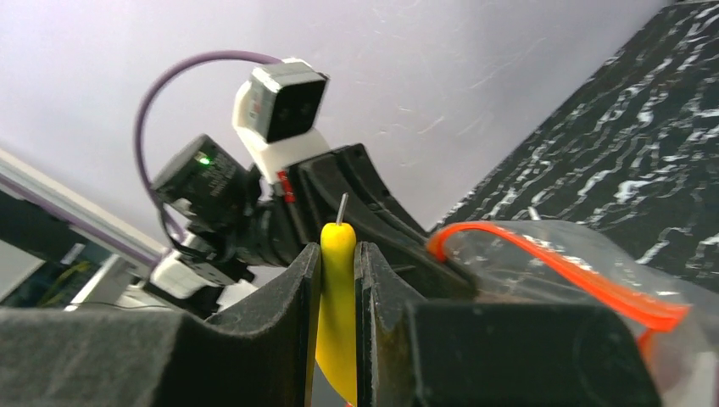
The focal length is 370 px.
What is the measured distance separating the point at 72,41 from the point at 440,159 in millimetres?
670

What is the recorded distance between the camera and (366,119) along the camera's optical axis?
2.291 ft

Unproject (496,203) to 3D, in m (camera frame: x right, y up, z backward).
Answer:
(0.248, 0.008, -0.667)

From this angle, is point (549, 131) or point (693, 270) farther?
point (549, 131)

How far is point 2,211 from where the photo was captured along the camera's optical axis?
124.3cm

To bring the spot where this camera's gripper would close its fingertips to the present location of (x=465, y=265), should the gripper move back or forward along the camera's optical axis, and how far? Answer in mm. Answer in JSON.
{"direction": "forward", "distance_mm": 57}

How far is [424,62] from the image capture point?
26.42 inches

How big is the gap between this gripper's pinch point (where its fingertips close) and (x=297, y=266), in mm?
41

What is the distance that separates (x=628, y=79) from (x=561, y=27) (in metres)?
0.16

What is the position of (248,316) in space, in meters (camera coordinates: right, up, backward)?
(-0.023, -0.022, -0.074)

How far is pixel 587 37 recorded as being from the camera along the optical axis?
0.70m

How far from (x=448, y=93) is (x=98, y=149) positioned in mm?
651

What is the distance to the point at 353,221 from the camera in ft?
0.70

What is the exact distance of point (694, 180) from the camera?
0.44 meters

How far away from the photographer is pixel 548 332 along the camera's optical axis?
0.03 meters

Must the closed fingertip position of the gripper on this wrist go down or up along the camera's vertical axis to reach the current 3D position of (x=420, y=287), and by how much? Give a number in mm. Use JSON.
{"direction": "down", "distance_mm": 30}

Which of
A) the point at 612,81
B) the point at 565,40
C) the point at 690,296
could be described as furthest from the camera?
the point at 565,40

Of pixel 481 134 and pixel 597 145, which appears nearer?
pixel 597 145

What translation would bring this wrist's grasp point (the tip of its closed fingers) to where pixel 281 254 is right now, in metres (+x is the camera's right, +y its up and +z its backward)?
(-0.049, -0.017, -0.119)

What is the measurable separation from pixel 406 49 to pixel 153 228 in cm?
59.5

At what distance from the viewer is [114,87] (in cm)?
61.7

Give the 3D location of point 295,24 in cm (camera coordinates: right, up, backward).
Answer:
(-10.8, 30.8, -61.6)

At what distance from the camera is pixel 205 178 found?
10.02 inches

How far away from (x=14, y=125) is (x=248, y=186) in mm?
627

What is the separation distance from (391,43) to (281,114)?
503mm

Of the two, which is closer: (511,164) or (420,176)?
(511,164)

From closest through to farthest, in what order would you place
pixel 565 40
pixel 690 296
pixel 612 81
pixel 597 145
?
pixel 690 296 < pixel 597 145 < pixel 612 81 < pixel 565 40
